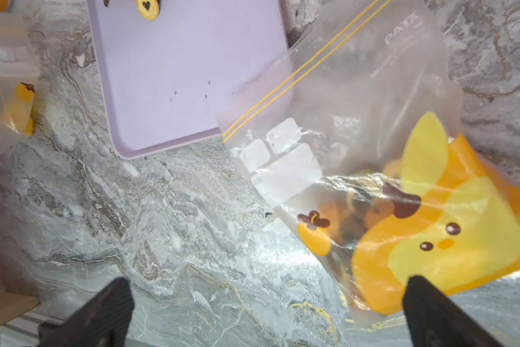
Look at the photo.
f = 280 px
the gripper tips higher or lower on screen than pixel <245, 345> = higher
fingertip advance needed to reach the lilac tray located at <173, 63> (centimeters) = 26.8
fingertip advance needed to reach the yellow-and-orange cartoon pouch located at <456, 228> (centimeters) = 6.4
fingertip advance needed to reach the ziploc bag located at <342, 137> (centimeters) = 12.2
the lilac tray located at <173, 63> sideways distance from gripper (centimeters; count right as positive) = -11.0
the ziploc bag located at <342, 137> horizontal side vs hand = right
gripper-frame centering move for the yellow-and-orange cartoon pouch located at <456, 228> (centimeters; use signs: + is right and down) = [+11.3, +3.3]
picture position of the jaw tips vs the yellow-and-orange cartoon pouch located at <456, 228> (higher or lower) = lower
